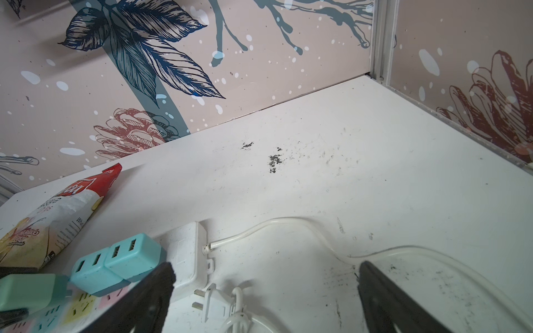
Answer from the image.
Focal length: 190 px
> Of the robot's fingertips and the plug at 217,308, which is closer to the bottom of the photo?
the plug at 217,308
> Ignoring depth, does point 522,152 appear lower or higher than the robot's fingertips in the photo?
higher
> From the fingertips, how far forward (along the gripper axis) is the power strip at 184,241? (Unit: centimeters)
approximately 11.4 cm
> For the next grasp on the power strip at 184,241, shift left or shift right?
left
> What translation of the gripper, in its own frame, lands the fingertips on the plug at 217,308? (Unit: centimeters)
4.6 cm left, 11.6 cm down and 4.4 cm forward
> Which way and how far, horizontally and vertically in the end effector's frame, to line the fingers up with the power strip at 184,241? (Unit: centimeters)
10.4 cm left and 10.6 cm down
